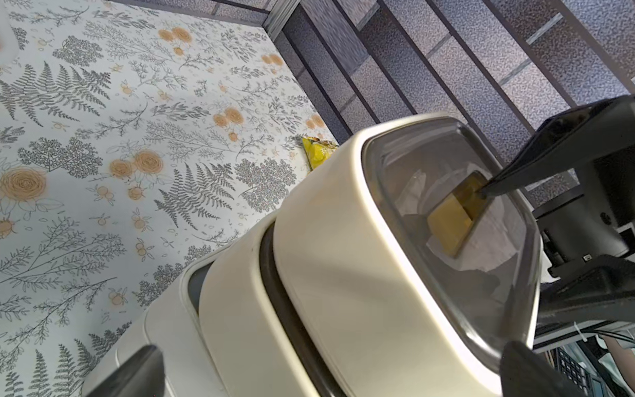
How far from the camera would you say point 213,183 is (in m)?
0.579

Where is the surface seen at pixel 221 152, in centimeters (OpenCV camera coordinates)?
(-17.0, -7.8, 61.8)

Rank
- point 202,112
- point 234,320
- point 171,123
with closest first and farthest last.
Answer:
1. point 234,320
2. point 171,123
3. point 202,112

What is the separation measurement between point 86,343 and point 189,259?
0.142m

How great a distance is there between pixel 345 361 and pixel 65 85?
21.54 inches

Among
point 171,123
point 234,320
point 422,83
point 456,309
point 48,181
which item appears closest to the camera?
point 456,309

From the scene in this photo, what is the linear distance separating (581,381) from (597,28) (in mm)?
701

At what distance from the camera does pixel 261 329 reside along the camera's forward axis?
0.552ft

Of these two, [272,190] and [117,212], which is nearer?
[117,212]

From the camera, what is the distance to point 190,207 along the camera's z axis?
0.528m

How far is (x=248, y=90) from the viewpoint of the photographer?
760mm

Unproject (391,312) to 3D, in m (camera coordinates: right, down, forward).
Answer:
(0.028, 0.039, 0.133)

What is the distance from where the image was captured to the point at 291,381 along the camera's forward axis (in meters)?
0.164

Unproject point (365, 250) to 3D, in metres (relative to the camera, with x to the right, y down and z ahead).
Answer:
(0.018, 0.018, 0.133)

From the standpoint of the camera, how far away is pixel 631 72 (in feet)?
1.918

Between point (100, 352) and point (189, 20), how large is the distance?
24.95 inches

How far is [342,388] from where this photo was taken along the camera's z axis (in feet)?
0.527

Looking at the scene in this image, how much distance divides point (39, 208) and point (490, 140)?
2.586 feet

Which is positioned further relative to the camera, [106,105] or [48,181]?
[106,105]

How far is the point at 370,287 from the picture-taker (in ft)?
0.445

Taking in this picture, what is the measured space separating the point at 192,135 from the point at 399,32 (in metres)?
0.540

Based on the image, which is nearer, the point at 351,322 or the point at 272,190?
the point at 351,322

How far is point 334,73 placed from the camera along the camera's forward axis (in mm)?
934
